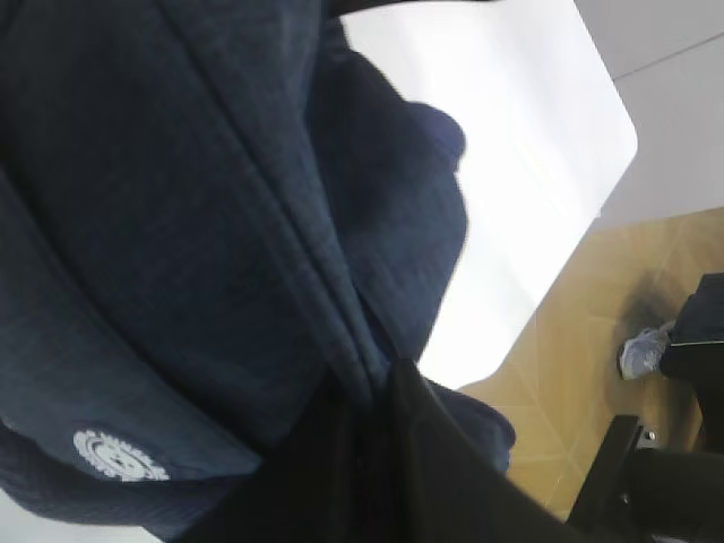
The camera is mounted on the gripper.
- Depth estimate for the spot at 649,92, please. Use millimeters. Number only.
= 1456
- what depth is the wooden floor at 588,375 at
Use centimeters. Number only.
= 189
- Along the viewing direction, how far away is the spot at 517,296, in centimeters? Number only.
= 50
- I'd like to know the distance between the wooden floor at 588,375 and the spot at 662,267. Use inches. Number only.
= 29
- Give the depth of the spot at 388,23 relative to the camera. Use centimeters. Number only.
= 45
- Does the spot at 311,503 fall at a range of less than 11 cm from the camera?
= Yes.
